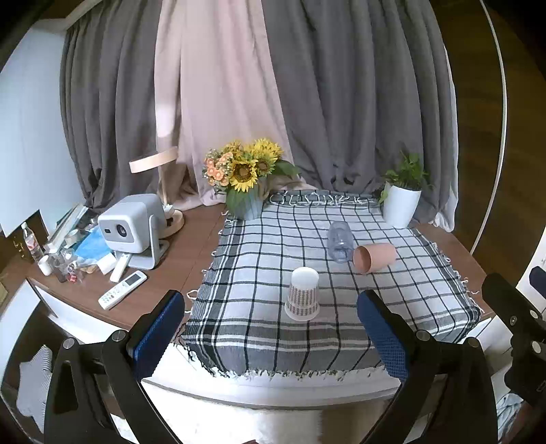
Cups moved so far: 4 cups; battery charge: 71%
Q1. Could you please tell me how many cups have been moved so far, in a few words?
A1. 4 cups

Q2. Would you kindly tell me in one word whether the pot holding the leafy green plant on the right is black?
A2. White

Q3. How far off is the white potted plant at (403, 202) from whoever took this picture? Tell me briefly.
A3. 60.4 cm from the camera.

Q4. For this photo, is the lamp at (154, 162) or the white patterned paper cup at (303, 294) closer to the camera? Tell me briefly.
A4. The white patterned paper cup, I think.

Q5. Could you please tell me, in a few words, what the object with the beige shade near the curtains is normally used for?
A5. Giving light

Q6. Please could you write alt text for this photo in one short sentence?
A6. A robot's gripper faces a table with a checked cloth, yellow flowers, a potted plant and cups.

